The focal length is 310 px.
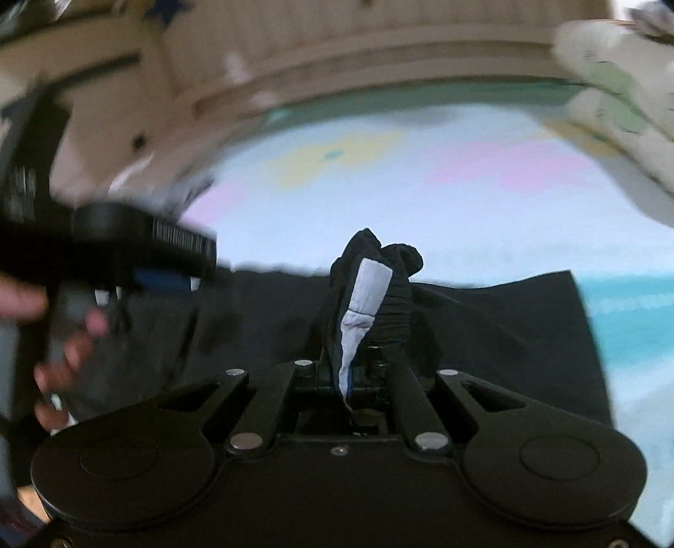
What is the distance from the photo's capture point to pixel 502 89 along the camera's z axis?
871mm

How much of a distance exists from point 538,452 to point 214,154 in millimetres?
1141

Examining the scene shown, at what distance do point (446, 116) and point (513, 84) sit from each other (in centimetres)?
55.2

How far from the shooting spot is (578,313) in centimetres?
21.9

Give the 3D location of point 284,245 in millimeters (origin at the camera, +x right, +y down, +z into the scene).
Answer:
(-76, -45, 416)

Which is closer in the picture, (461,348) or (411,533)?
(411,533)

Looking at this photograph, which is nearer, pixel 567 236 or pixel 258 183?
pixel 567 236

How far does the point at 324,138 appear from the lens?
74.9 centimetres

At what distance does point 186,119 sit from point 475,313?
57.24 inches

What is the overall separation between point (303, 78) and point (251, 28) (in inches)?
13.27

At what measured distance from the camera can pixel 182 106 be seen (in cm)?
115.7

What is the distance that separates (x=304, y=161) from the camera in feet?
2.126

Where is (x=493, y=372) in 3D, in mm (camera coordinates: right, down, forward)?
(116, 70, 212)

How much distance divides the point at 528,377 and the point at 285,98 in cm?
127.9

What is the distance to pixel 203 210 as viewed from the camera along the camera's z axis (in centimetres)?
60.0

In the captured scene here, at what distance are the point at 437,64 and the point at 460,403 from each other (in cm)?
124.8

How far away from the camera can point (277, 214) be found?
489mm

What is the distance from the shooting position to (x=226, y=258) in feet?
1.411

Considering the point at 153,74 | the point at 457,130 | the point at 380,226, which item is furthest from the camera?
the point at 153,74

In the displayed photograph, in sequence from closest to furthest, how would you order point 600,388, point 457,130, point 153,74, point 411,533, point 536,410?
point 411,533
point 536,410
point 600,388
point 457,130
point 153,74

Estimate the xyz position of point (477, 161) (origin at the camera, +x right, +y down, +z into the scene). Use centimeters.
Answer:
(23.3, -20.0, 47.4)

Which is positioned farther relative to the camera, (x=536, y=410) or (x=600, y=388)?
(x=600, y=388)

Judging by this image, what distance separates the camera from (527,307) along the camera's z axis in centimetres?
24.2
